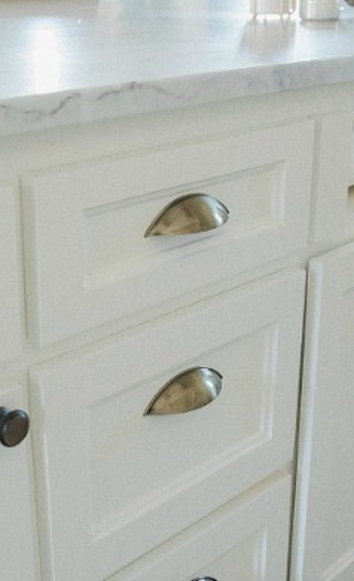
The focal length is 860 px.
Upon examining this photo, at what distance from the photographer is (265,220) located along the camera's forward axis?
0.95 metres

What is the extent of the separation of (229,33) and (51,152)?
585mm

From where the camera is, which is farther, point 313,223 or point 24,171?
point 313,223

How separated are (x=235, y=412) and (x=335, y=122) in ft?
1.18

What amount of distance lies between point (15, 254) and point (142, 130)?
0.17m

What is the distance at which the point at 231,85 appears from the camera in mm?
824

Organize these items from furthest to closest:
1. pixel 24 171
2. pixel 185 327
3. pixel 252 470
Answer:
pixel 252 470, pixel 185 327, pixel 24 171

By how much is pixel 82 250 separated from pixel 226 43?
441 millimetres

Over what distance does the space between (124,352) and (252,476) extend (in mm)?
322

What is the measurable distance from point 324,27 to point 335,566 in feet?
2.83

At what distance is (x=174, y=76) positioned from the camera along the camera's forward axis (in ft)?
2.54

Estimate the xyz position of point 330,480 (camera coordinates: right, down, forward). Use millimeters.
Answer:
(212, 262, 1176)

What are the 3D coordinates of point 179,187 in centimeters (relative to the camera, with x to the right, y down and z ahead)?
(0, -10, 83)

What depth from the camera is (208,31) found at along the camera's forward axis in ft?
4.06

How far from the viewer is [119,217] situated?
785 millimetres

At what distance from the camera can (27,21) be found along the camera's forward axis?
4.54 ft

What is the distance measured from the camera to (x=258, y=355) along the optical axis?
1.01 metres

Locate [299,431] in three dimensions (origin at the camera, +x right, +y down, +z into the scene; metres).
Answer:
(0.16, 0.18, 1.11)

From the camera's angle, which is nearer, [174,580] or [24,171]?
[24,171]

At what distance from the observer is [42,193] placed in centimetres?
71

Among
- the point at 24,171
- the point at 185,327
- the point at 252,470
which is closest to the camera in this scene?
the point at 24,171

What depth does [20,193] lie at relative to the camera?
70cm

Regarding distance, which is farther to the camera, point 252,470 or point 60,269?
point 252,470
